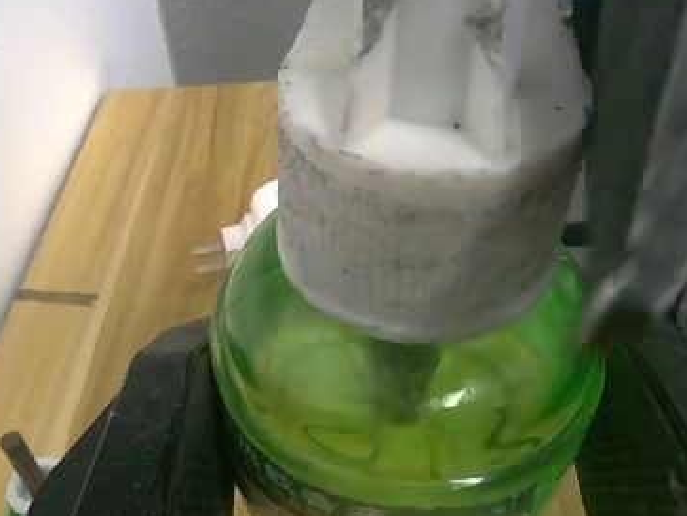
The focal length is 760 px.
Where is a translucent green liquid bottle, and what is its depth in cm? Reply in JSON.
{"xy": [406, 442], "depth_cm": 6.8}
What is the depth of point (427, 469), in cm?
6.8
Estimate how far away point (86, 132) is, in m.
0.534
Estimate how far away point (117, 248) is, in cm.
43.6
